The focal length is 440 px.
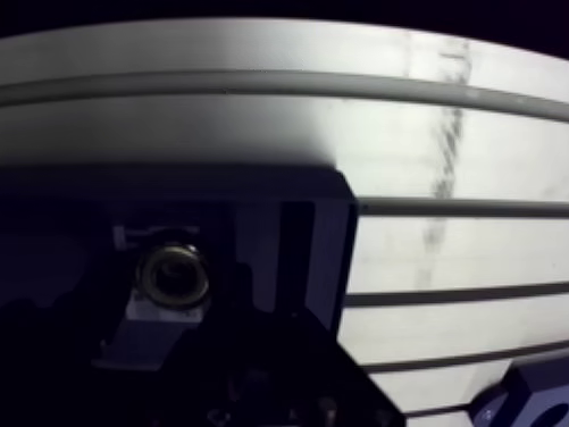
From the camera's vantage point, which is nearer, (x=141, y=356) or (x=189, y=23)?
(x=189, y=23)

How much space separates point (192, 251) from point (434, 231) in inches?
4.19

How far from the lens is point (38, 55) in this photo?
0.455ft

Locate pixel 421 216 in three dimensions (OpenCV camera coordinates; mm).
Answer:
(61, 1, 186)

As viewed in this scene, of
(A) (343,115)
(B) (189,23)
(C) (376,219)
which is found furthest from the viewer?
(C) (376,219)

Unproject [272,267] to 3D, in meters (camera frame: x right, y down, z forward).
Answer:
(-0.005, 0.023, 0.182)

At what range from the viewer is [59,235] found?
169mm

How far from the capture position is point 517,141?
0.564 feet

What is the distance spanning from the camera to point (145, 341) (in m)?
0.197

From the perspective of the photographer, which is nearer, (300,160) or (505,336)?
(300,160)

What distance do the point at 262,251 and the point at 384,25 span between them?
102 millimetres

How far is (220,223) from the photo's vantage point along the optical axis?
0.564 ft

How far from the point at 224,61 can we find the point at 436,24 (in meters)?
0.082

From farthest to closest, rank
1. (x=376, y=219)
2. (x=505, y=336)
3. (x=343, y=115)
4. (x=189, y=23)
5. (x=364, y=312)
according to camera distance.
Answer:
(x=505, y=336) > (x=364, y=312) > (x=376, y=219) > (x=343, y=115) > (x=189, y=23)

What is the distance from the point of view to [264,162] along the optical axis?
0.551ft

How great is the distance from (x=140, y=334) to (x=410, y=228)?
0.135m

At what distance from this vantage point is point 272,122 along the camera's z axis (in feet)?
0.529

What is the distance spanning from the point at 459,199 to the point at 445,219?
0.038 feet

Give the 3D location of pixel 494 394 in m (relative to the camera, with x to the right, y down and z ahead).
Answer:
(0.141, 0.118, 0.246)

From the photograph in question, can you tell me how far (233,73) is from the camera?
0.510ft

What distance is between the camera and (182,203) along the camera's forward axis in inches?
6.56

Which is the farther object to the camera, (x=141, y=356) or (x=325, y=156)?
(x=141, y=356)
